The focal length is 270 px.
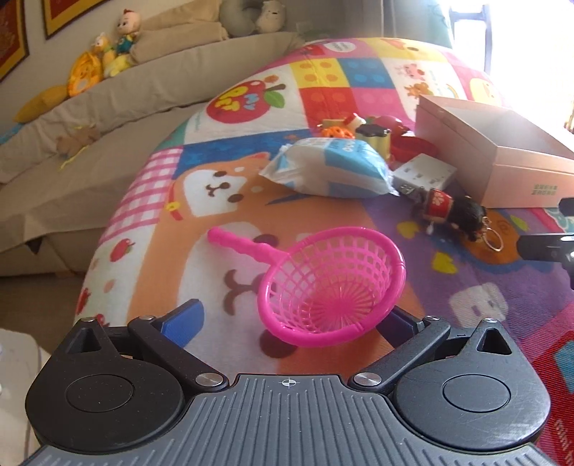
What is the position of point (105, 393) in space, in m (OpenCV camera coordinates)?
(-0.045, 0.039, 0.046)

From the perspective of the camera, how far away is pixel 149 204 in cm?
27.8

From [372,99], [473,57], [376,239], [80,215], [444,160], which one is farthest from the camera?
[473,57]

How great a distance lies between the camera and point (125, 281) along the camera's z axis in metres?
0.19

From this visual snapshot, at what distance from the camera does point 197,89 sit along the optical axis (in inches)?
40.03

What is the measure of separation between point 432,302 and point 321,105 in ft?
1.24

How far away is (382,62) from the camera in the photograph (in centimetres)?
46.1

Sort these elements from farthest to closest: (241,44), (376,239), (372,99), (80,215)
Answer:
(241,44) → (80,215) → (372,99) → (376,239)

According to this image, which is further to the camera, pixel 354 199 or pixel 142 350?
pixel 354 199

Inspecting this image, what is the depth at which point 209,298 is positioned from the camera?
6.89 inches

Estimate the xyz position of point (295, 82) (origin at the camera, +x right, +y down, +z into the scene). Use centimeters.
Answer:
(1.3, -28.2, 43.3)

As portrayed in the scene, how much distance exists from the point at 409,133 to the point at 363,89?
145 millimetres

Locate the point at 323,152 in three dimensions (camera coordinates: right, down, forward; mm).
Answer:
(31, -73, 225)

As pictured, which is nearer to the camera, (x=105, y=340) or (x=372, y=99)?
(x=105, y=340)

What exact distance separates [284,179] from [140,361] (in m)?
0.20

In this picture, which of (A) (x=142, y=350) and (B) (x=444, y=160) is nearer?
(A) (x=142, y=350)

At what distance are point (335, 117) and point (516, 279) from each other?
14.49 inches

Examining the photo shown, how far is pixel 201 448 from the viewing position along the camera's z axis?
37 millimetres

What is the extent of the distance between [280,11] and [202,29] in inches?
14.75

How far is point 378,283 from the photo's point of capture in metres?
0.12

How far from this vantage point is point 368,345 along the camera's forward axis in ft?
0.46

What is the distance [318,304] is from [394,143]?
10.36 inches

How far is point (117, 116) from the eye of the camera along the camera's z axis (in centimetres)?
103.3
